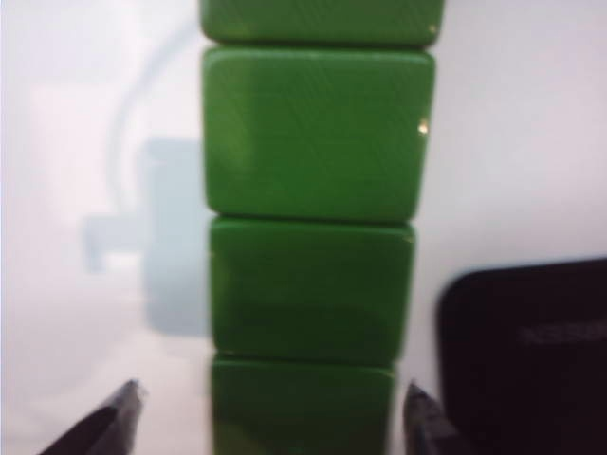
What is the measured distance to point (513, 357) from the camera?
0.456 feet

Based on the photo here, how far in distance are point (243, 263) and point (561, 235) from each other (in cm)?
9.7

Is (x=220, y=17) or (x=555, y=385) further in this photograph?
(x=555, y=385)

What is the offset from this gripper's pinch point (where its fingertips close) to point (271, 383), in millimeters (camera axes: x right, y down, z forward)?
(0, -2, 5)

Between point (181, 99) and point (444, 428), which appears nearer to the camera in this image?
point (444, 428)

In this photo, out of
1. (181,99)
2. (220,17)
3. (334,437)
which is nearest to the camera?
(220,17)

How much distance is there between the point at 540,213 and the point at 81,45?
0.143 metres

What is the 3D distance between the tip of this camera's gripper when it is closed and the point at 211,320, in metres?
0.022

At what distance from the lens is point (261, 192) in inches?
3.42

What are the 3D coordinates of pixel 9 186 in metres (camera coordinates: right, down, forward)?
(-0.097, -0.014, 0.138)

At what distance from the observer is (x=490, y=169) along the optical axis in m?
0.126

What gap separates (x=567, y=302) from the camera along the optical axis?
0.433 feet

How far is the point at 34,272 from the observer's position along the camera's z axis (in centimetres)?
14.6

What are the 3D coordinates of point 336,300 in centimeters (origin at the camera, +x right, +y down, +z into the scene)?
(0.5, 1.5, 9.2)

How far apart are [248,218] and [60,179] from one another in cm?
8.2

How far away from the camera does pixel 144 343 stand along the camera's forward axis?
151 millimetres

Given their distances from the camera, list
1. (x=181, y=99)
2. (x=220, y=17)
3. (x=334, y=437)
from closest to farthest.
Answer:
1. (x=220, y=17)
2. (x=334, y=437)
3. (x=181, y=99)

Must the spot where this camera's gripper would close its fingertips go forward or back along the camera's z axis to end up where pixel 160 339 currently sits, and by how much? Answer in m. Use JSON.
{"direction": "forward", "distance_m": 0.055}

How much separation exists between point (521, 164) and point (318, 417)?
89 millimetres

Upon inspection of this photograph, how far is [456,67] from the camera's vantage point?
0.118m

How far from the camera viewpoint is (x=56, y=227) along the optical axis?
0.463 ft

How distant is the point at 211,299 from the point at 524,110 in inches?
3.85

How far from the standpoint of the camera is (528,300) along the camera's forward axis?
0.435 feet

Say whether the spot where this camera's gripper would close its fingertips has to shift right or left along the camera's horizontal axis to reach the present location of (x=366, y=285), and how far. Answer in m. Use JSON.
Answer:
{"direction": "right", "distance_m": 0.021}

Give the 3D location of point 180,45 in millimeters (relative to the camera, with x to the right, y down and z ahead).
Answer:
(-37, -52, 123)

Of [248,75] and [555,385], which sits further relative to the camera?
[555,385]
